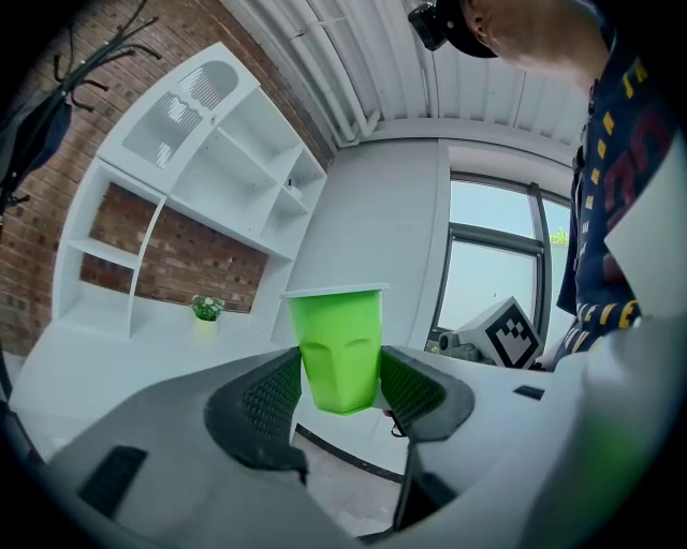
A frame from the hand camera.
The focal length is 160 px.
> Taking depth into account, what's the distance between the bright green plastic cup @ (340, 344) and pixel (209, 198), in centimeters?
About 97.6 cm.
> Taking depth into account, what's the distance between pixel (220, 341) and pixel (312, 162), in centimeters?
About 115.5 cm.
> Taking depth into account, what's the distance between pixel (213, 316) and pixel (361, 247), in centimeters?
About 101.1 cm.
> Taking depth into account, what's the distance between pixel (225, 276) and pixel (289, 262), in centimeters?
About 41.8 cm.
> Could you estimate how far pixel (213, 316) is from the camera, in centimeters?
I'd estimate 64.5 cm.
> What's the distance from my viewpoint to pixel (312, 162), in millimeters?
926 mm from the camera.
